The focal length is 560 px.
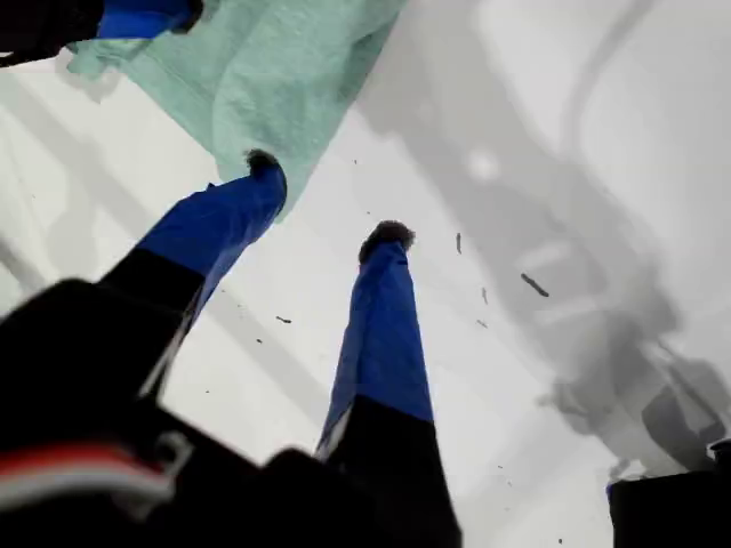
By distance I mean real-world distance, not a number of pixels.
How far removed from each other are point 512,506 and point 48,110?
0.367m

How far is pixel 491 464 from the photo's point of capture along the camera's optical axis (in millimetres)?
321

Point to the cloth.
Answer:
(263,81)

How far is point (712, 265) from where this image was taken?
221mm

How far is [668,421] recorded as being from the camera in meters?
0.261

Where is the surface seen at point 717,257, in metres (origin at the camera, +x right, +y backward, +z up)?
(0.138, -0.219, 0.007)

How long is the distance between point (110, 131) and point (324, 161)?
0.146 metres

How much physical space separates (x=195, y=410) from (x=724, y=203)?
360 mm

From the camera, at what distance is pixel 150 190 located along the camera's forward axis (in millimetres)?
341

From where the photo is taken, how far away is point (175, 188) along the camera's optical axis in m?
0.332

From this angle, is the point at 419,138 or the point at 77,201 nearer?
the point at 419,138

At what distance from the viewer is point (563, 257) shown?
24.4 centimetres

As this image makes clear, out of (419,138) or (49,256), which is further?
(49,256)

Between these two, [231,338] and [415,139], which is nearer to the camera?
[415,139]

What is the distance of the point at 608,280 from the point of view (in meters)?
0.241

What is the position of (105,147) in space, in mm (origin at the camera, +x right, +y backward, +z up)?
(-154, -341, 77)

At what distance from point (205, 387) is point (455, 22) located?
0.980ft

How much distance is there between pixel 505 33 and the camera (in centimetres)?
21.5
